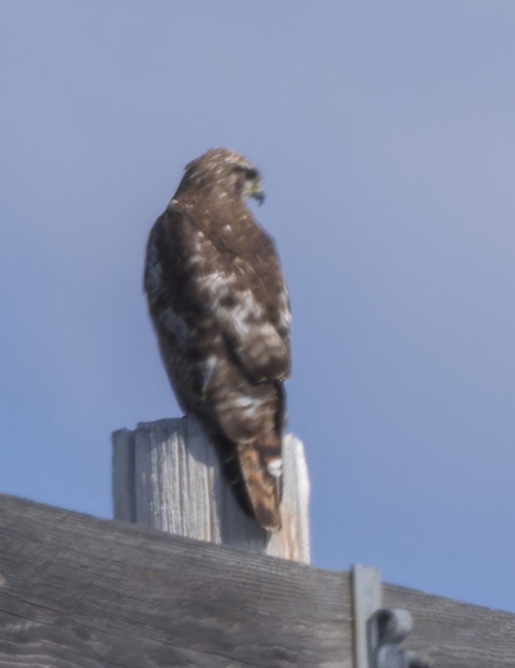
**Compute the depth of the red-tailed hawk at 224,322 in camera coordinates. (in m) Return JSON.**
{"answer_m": 2.06}

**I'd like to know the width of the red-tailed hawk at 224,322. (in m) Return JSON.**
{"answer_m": 0.17}

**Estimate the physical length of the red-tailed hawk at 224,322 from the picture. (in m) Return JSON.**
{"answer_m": 0.47}

